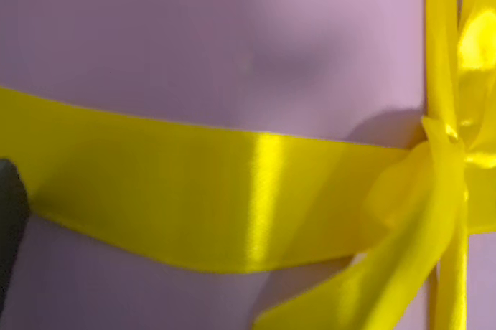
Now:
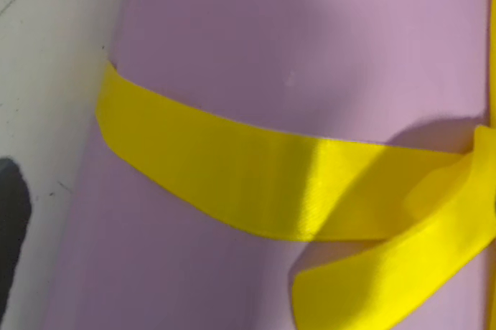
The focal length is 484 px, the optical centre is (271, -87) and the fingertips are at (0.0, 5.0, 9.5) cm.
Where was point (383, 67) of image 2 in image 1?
[339, 51]
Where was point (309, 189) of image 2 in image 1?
[274, 201]
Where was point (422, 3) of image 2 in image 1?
out of view
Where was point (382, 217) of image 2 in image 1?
[338, 223]
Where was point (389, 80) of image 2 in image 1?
[345, 67]
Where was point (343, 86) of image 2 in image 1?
[300, 73]
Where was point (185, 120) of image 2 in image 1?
[87, 125]
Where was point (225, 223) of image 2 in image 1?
[153, 260]
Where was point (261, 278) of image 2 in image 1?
[210, 327]
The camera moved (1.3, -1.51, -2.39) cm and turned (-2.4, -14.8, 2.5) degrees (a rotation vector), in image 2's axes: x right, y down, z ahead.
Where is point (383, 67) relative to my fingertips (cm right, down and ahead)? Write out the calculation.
Same point in image 1: (339, 51)
Lens distortion: small
Corrected for the turn = (339, 51) rotated by (2.4, 14.8, -2.5) degrees = (479, 33)
Disparity in x = 479 − 383 = 96 px
Pixels from centre = 479 − 271 = 208 px
Depth = (focal length × move right − pixels from centre × move ahead) ÷ disparity = (484 × 1.3 − 208 × (-2.39)) ÷ 96 = (629.2 − (-497.12)) ÷ 96 = 1126.32 ÷ 96 = 11.7 cm
Right of the camera ≈ 2.7 cm
Down from the camera ≈ 3.5 cm
From the fingertips = (right, down, depth) − fingertips = (2.7, 3.5, 11.7) − (0.0, 5.0, 9.5) = (2.7, -1.5, 2.2) cm
Between the fingers? no
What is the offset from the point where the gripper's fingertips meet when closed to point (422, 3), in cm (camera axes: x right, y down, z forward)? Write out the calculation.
Same point in image 1: out of view, so can't triangulate
Estimated depth ≈ 13.7 cm
Right of the camera = (x − centre x) × depth ÷ focal length = (422 − 271) × 13.7 ÷ 484 = 4.3 cm
Down from the camera = (y − centre y) × depth ÷ focal length = (3 − (-87)) × 13.7 ÷ 484 = 2.5 cm
From the fingertips = (right, down, depth) − fingertips = (4.3, 2.5, 13.7) − (0.0, 5.0, 9.5) = (4.3, -2.5, 4.2) cm
Between the fingers? no
